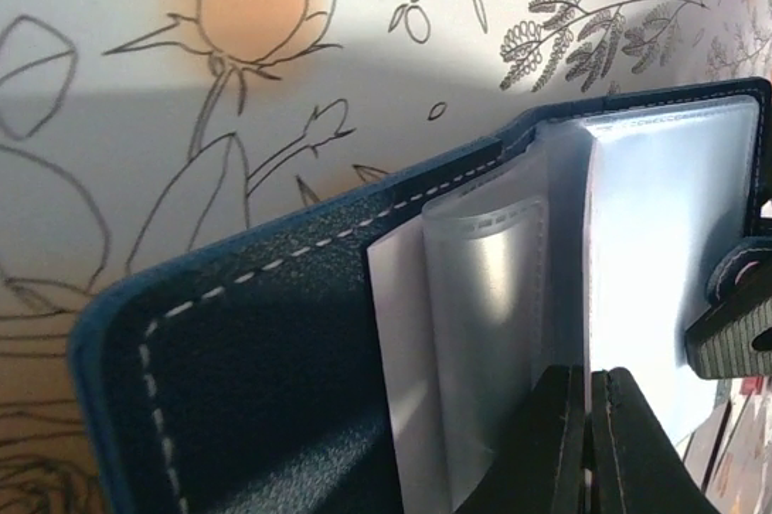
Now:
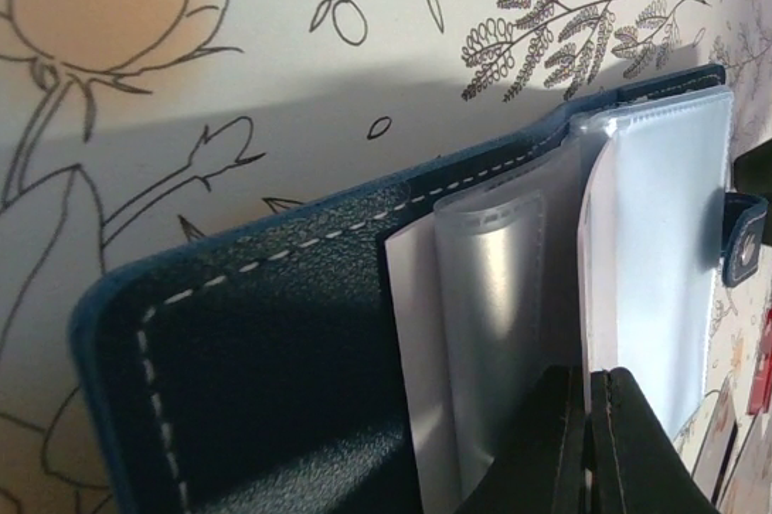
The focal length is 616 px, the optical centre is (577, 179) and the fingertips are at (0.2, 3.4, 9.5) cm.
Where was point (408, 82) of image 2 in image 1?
[459, 74]
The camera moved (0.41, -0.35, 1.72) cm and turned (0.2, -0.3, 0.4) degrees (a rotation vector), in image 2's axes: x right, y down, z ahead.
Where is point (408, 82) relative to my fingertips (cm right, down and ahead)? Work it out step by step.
In image 1: (459, 74)
Lens distortion: small
With the camera's turn undone = (459, 74) rotated by (-0.2, 0.3, -0.4) degrees = (462, 77)
Parallax in x = 462 − 408 = 54 px
Pixels from centre = 462 − 577 = -115 px
Depth = (focal length × move right − pixels from centre × move ahead) ÷ parallax = (616 × 0.41 − (-115) × 1.72) ÷ 54 = (252.56 − (-197.8)) ÷ 54 = 450.36 ÷ 54 = 8.3 cm
Right of the camera = (x − centre x) × depth ÷ focal length = (408 − 577) × 8.3 ÷ 616 = -2.3 cm
Down from the camera = (y − centre y) × depth ÷ focal length = (82 − 179) × 8.3 ÷ 616 = -1.3 cm
From the fingertips = (right, down, depth) − fingertips = (-2.3, -1.3, 8.3) − (0.2, 3.4, 9.5) = (-2.5, -4.7, -1.2) cm
Between the fingers? no
